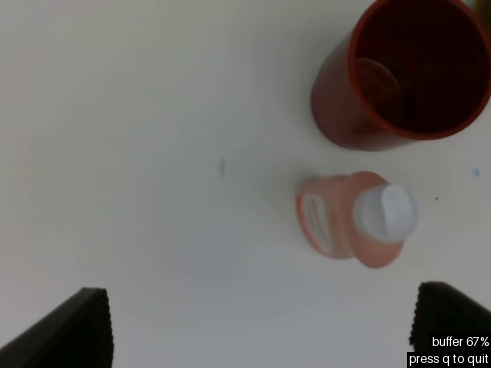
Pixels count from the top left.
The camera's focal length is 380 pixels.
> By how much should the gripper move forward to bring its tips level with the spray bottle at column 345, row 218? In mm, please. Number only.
95
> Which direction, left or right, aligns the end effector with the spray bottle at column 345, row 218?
right
